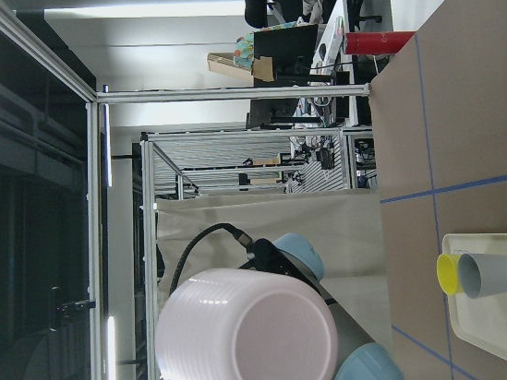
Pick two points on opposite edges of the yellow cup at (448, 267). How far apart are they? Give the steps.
Actual size ≈ 7.5 cm
Edges: (448, 253), (450, 294)
Apparent size = √((450 − 448)² + (294 − 253)²) = 41 px
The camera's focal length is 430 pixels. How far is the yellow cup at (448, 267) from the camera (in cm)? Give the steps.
Depth = focal length × actual size / apparent size = 430 × 7.5 / 41 = 78.7 cm
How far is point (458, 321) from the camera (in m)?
0.923
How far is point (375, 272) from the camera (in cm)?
195.3
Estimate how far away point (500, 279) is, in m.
0.676
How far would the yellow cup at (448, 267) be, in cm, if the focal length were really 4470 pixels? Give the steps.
Depth = focal length × actual size / apparent size = 4470 × 7.5 / 41 = 817.7 cm
